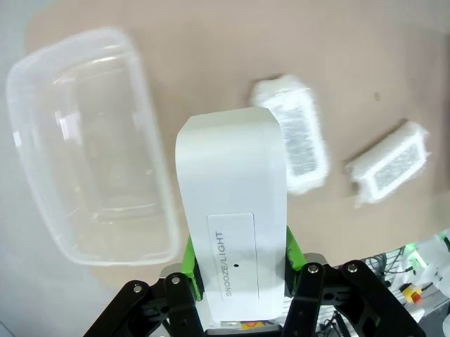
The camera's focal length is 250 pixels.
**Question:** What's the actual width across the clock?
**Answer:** About 4.4 centimetres

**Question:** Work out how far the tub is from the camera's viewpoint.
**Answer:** About 28.9 centimetres

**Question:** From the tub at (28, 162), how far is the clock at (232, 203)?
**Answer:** About 33.9 centimetres

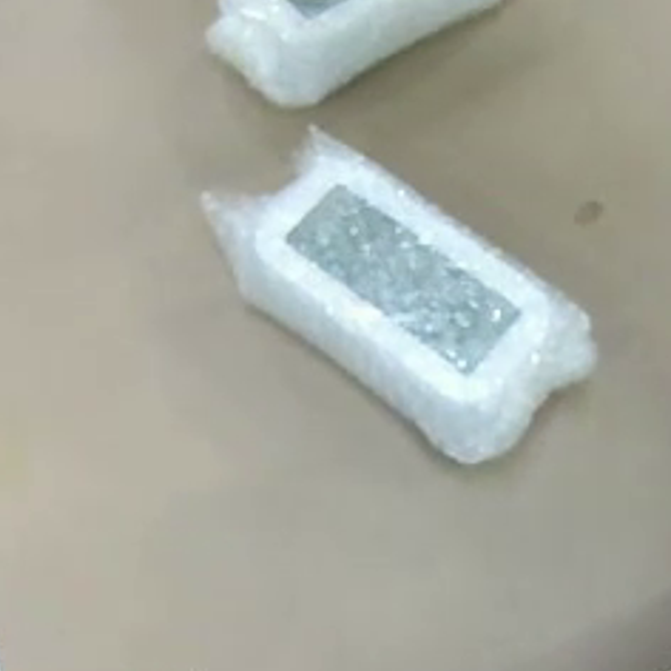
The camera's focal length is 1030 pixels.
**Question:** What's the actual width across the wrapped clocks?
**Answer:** About 8.2 centimetres

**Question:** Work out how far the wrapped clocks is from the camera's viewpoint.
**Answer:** About 45.2 centimetres

